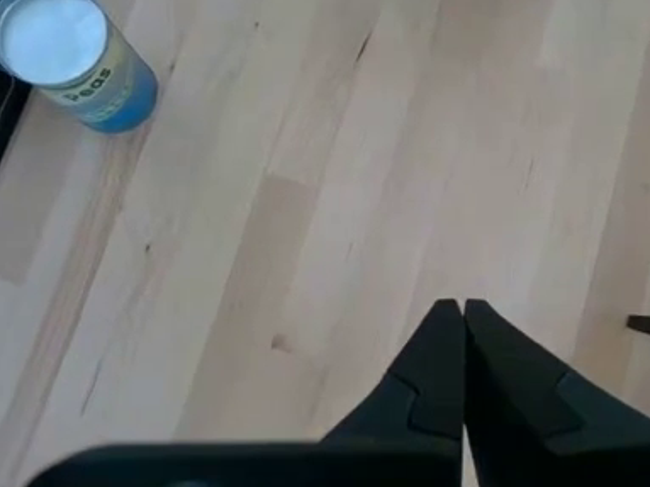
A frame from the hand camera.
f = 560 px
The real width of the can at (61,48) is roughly 0.063 meters.
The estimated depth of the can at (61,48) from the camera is 0.342 meters.
